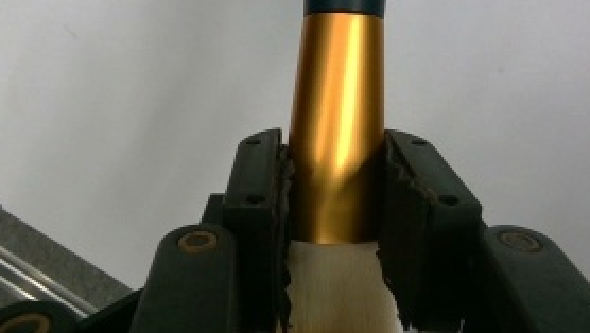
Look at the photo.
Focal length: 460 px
### How far off is the gold ferrule located at [334, 132] from whoever took this picture in centimeters? Just the number.
10

### How far off is pixel [164, 143] from whoever took this picture in centimeters? Just the number.
26

### How far off is the tan bristles located at [338, 319] from whoever took this picture in centimeters? Just the number.
9

